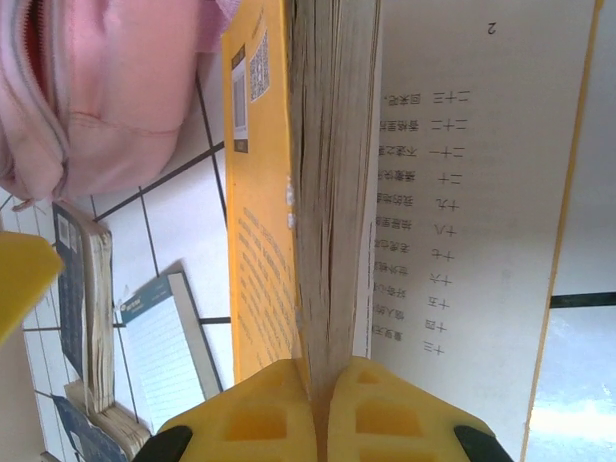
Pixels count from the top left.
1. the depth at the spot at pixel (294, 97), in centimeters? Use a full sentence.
Relative to the camera, the spot at pixel (294, 97) sits at a depth of 6.9 centimeters.
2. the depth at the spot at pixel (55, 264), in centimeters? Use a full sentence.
Relative to the camera, the spot at pixel (55, 264) sits at a depth of 16.6 centimeters.
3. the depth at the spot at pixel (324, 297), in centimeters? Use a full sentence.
Relative to the camera, the spot at pixel (324, 297) sits at a depth of 7.7 centimeters.
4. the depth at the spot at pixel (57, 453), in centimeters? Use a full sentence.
Relative to the camera, the spot at pixel (57, 453) sits at a depth of 58.7 centimeters.
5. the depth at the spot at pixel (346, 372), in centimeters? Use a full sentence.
Relative to the camera, the spot at pixel (346, 372) sits at a depth of 8.2 centimeters.
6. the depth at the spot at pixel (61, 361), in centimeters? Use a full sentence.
Relative to the camera, the spot at pixel (61, 361) sits at a depth of 50.8 centimeters.
